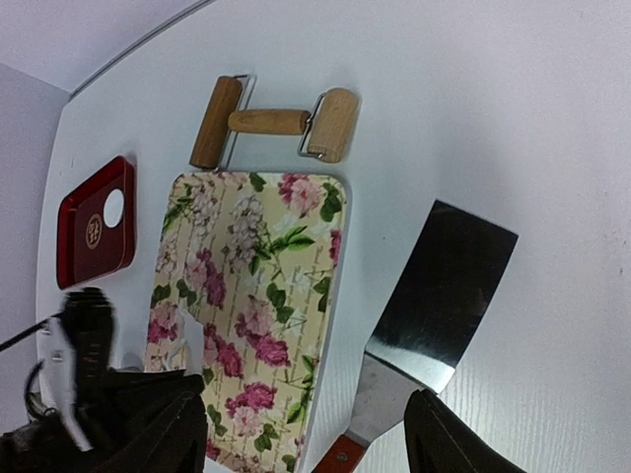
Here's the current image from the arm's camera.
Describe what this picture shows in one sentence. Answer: A view from a gripper's camera shows a white surface with a floral-patterned board, a two-ended wooden roller, a small dark red tray with a white round thing in it, and a scraper with a dark, shiny blade, with the black gripper parts at the bottom.
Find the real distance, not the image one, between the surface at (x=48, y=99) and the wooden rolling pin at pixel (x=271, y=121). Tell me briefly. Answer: Close to 73.9 cm.
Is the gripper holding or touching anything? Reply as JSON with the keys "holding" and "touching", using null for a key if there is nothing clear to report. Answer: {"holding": null, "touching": null}
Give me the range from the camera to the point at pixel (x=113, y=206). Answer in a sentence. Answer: The camera is 43.0 cm from the point at pixel (x=113, y=206).
